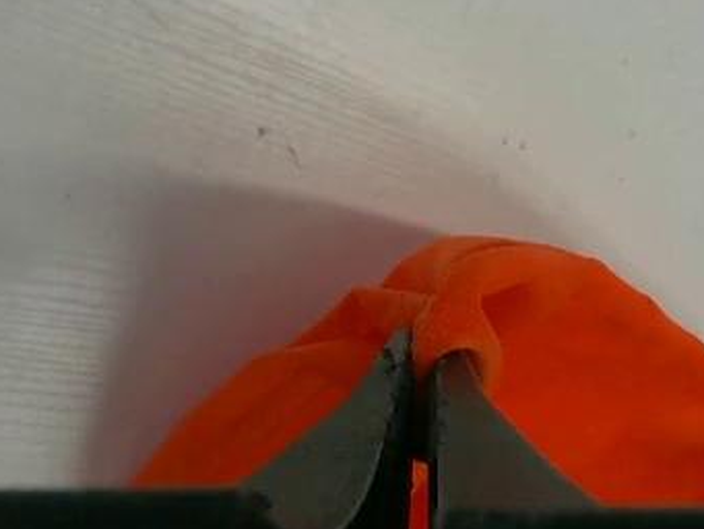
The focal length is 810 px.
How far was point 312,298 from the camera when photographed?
0.26 m

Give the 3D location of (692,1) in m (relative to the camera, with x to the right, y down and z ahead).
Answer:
(0.132, -0.103, 0.296)

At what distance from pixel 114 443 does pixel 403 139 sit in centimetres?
12.5

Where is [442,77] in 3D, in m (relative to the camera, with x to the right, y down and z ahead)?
(0.030, -0.061, 0.259)

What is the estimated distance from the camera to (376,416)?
10.6cm

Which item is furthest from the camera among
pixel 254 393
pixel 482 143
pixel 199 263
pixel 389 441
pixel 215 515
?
pixel 482 143

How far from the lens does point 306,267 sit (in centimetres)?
25.4

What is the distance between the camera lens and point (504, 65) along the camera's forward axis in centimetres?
26.7

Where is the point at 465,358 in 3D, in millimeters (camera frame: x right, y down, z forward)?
(19, 16, 135)

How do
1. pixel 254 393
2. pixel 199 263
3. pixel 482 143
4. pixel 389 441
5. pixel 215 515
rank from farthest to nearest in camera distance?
pixel 482 143 → pixel 199 263 → pixel 254 393 → pixel 389 441 → pixel 215 515

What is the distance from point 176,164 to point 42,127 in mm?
34

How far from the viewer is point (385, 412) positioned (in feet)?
0.35

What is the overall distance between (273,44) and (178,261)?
67 millimetres

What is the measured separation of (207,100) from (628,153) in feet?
0.53

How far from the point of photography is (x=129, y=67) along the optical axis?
0.720 ft

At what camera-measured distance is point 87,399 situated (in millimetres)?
235

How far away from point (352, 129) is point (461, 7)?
2.14 inches

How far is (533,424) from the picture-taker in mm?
282

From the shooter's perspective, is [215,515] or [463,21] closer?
[215,515]

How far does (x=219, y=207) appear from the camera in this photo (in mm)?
238

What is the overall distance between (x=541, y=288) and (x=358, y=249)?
0.06 meters

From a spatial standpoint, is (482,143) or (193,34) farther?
(482,143)

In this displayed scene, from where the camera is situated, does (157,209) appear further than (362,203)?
No
